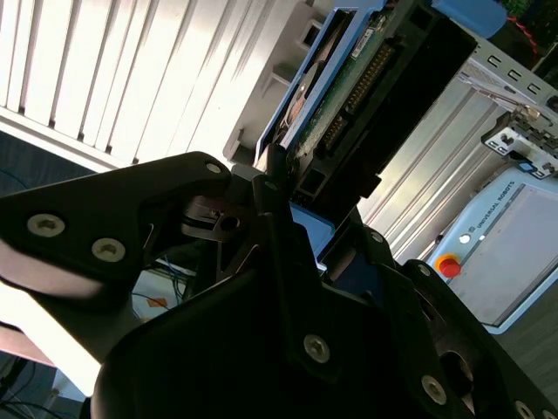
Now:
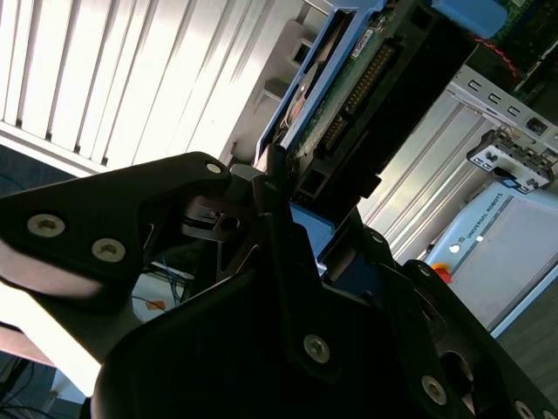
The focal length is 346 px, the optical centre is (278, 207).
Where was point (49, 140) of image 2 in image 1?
[52, 127]
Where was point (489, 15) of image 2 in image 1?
on the gripper
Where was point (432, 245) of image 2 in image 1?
[442, 236]
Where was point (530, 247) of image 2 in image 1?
[541, 238]
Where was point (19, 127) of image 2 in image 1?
[22, 113]
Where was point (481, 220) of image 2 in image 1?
[492, 209]
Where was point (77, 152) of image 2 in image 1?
[80, 140]
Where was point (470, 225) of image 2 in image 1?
[480, 215]
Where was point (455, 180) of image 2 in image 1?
[465, 169]
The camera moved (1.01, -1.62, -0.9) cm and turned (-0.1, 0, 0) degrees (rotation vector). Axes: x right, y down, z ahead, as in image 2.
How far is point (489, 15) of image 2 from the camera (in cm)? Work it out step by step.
In image 1: it moves with the camera, so can't triangulate
Depth ~ 10.1 cm
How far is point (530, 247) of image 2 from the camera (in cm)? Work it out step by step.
In image 1: (541, 238)
Lens distortion: small
Corrected for the turn = (541, 238) rotated by (0.1, 0, 0) degrees = (541, 237)
Parallax in x = 541 - 530 = 11 px
Pixels from centre = 541 - 278 = 263 px
Depth = (focal length * move right - pixels from centre * move ahead) / parallax = (346 * 1.01 - 263 * (-0.9)) / 11 = (349.46 - (-236.7)) / 11 = 586.16 / 11 = 53.3 cm
